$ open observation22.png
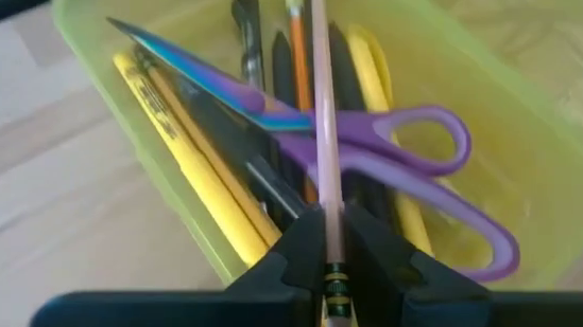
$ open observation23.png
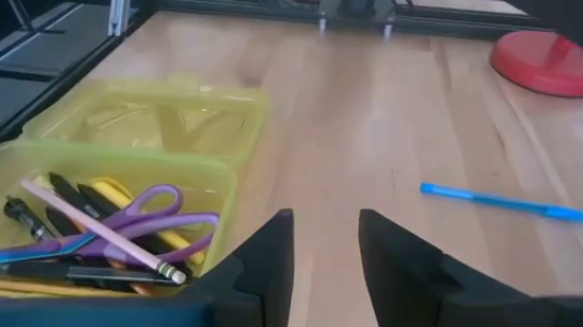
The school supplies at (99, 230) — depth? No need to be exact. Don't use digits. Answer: two hundred fifty-three millimetres
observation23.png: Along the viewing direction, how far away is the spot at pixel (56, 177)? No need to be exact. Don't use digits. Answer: three hundred eight millimetres
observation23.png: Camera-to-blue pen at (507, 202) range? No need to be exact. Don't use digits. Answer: three hundred twelve millimetres
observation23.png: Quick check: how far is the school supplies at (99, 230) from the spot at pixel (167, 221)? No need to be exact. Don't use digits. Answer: forty-eight millimetres
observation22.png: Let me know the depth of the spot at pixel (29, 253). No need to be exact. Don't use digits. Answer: one hundred forty-three millimetres
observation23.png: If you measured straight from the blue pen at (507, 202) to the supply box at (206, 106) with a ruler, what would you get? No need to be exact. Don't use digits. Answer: three hundred thirty-five millimetres
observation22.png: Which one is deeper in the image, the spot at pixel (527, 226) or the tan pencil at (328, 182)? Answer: the spot at pixel (527, 226)
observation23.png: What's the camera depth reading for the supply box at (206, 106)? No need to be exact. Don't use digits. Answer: four hundred fourteen millimetres
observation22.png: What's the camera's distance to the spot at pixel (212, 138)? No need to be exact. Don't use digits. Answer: one hundred forty-eight millimetres
